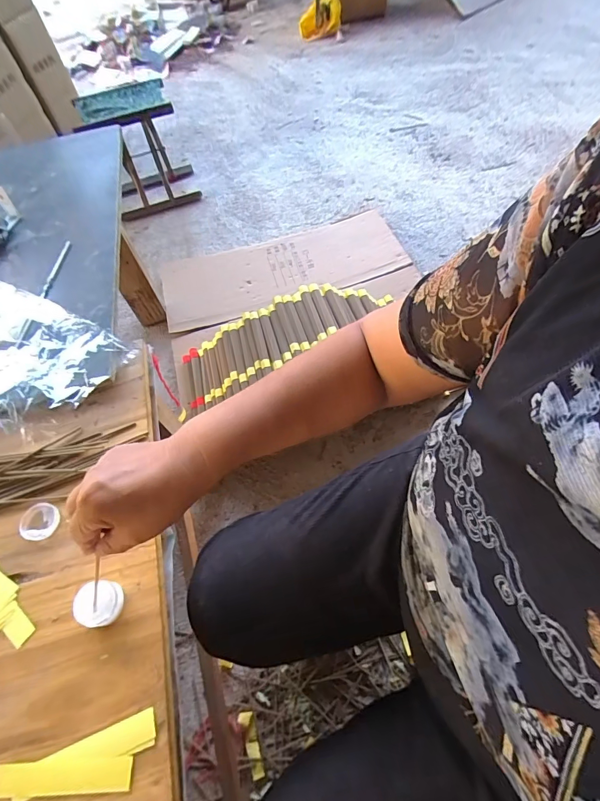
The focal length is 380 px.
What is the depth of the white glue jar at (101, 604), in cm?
35.6
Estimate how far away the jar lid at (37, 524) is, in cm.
40.7
